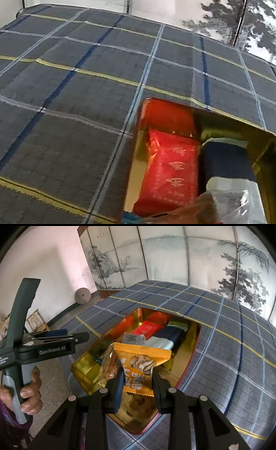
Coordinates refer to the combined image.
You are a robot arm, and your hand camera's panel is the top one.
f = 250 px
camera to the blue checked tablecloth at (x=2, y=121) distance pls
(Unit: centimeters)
It's roughly 26.1 cm from the lens.

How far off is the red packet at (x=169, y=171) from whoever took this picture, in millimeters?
Its depth is about 234 mm.

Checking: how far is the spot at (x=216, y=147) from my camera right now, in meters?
The depth is 0.269 m.

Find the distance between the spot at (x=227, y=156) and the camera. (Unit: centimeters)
About 25.6 cm from the camera.

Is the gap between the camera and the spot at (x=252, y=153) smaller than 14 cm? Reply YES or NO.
NO

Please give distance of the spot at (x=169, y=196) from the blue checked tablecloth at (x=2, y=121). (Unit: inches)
roughly 8.0 in

